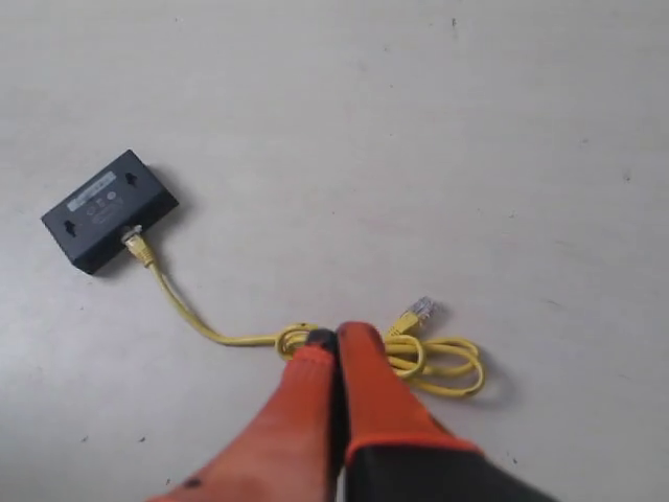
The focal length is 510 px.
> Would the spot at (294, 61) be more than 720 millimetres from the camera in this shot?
Nope.
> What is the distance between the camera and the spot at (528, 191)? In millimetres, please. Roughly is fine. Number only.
356
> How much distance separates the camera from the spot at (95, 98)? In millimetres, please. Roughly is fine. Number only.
466
